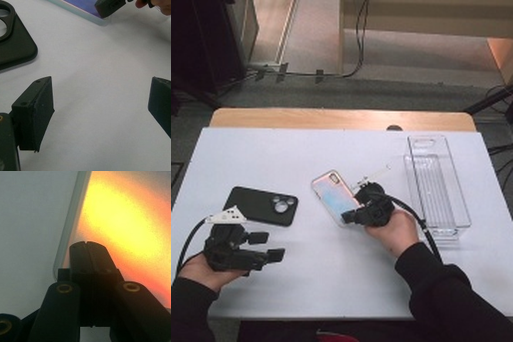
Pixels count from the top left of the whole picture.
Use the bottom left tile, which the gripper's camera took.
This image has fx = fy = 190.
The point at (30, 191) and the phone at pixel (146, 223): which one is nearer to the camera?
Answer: the phone at pixel (146, 223)
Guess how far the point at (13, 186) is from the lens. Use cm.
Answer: around 14.3 cm
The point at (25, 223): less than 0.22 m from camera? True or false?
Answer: true
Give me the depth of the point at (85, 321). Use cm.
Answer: around 7.9 cm
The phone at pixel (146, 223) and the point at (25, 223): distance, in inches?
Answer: around 3.1 in
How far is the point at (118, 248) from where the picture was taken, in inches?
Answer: around 4.4 in
